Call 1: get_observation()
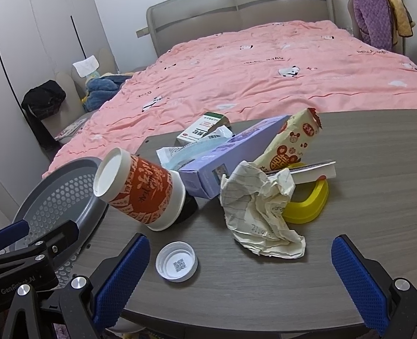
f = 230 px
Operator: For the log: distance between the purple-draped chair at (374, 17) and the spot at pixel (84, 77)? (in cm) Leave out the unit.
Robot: 238.5
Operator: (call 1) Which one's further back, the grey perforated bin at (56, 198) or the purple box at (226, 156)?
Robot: grey perforated bin
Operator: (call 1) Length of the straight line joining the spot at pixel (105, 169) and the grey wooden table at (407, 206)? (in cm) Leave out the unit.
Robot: 31.1
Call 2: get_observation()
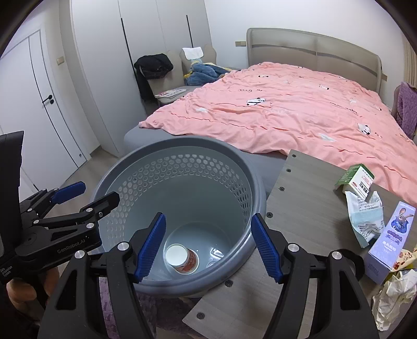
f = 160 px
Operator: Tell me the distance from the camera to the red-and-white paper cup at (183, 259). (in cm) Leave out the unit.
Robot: 30.2
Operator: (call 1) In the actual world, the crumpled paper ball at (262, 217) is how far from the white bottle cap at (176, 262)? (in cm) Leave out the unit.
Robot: 9.4
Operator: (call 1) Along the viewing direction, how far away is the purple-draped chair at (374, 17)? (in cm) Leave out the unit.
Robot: 92.5
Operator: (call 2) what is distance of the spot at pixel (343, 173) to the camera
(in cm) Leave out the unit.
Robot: 20.7
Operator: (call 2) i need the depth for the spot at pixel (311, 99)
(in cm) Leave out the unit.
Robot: 66.5
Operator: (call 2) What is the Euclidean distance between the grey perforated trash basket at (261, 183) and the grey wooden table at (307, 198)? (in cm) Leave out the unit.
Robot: 7.7
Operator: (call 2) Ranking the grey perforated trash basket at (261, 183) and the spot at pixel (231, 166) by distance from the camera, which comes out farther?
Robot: spot at pixel (231, 166)
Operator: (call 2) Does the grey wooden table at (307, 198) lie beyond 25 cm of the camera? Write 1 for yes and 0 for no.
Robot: 0
